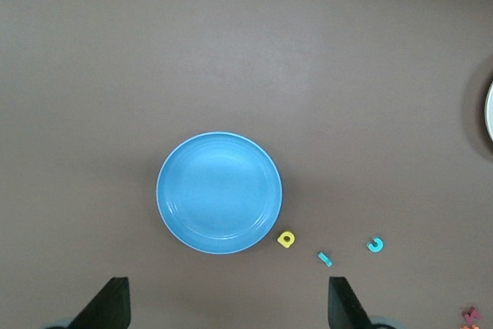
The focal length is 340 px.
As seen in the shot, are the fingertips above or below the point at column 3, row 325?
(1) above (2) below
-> 1
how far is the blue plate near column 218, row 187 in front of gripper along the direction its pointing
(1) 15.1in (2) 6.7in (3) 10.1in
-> 1
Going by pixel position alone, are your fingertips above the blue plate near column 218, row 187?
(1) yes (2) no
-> 2
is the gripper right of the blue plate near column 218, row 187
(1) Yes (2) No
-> 1
